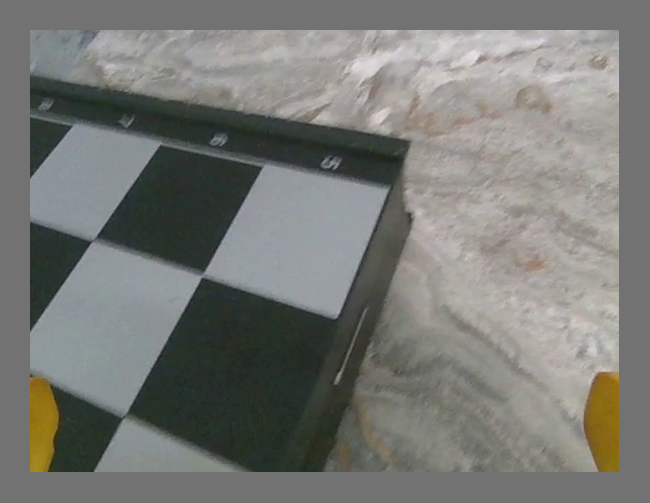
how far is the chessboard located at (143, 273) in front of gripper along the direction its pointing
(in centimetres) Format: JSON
{"estimate_cm": 5.7}
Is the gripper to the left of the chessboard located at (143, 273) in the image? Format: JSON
{"estimate": false}
